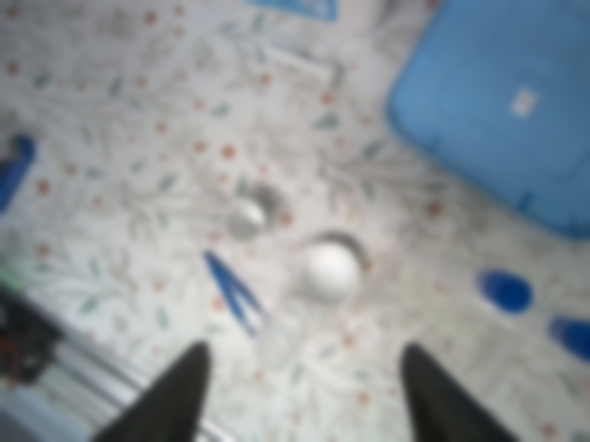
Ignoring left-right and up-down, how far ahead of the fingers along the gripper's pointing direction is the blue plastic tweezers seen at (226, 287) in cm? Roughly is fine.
16 cm

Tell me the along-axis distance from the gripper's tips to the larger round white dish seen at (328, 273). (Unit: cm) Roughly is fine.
15 cm

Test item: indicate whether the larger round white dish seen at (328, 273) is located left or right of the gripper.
right

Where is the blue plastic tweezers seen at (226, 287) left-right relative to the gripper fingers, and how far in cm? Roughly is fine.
left: 9 cm

